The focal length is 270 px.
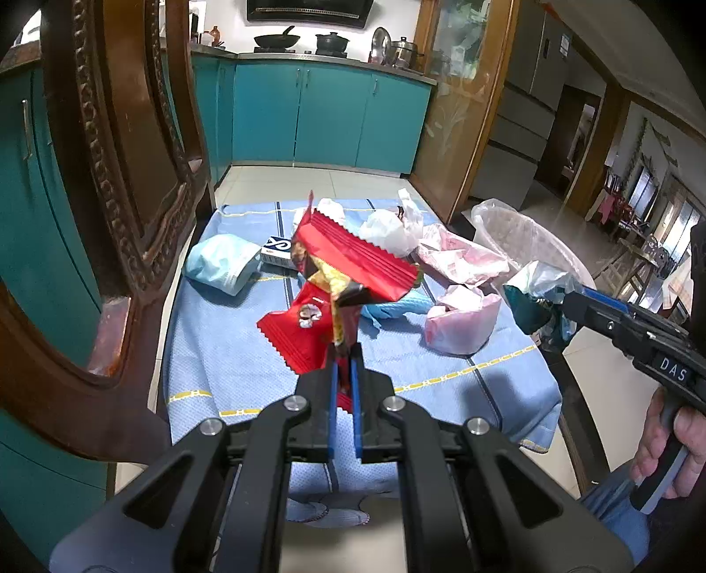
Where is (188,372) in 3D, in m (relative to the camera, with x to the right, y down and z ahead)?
(-0.121, 0.070, 0.182)

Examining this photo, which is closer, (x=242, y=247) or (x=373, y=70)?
(x=242, y=247)

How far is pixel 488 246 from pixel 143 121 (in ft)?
1.448

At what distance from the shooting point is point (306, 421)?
0.246ft

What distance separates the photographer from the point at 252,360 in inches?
9.02

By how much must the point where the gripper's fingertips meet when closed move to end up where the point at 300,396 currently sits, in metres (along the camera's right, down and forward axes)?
(-0.013, 0.002, -0.049)

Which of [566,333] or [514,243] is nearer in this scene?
[566,333]

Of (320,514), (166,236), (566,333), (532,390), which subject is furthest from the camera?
(532,390)

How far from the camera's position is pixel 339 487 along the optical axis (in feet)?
0.538

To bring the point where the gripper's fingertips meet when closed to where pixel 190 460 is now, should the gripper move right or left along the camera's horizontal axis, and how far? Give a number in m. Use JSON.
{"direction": "left", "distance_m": 0.040}

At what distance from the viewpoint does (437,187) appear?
4.964 ft

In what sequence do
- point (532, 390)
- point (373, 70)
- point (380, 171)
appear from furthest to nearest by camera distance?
1. point (380, 171)
2. point (373, 70)
3. point (532, 390)

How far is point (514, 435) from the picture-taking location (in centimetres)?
22.7

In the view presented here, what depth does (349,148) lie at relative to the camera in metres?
1.664

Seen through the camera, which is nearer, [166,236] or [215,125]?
[166,236]

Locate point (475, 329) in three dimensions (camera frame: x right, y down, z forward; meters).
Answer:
(0.131, 0.044, 0.239)

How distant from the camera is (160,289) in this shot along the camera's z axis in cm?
18.0

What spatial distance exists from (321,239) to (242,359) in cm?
16.9

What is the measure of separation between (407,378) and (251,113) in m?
1.746

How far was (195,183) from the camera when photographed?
0.295 metres

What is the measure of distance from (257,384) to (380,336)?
12.8cm

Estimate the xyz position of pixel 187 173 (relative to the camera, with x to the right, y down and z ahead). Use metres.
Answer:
(-0.183, -0.131, 0.265)

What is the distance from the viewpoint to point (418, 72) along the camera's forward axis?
1504 millimetres

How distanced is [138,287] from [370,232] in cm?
25.0

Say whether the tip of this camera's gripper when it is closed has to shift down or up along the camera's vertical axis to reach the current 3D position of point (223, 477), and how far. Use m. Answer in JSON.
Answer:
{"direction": "down", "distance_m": 0.018}

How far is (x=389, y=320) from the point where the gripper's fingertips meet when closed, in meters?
0.164

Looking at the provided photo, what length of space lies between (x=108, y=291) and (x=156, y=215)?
0.293ft
